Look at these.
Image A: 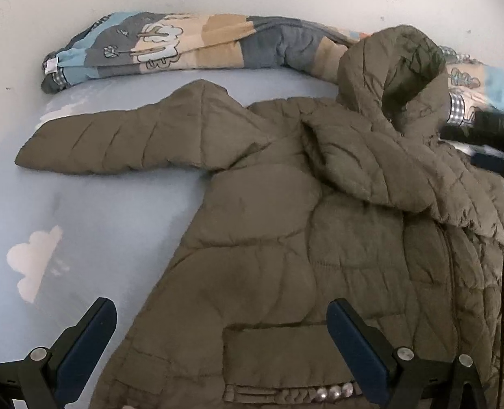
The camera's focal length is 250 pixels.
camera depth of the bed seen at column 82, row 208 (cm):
22.8
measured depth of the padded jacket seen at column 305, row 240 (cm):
19.3
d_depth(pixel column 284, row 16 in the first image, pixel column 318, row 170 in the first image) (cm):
54.4
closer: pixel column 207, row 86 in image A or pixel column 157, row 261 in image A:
pixel column 157, row 261 in image A
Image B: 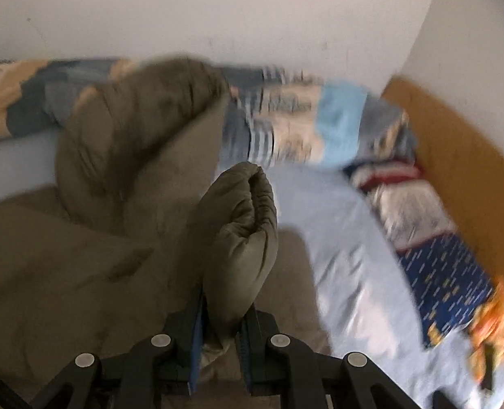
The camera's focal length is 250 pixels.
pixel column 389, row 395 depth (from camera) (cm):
4.6
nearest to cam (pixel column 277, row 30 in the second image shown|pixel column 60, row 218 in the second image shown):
pixel column 60, row 218 in the second image shown
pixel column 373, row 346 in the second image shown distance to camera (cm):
29.2
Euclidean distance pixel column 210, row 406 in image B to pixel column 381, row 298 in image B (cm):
33.8
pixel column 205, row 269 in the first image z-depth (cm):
17.0
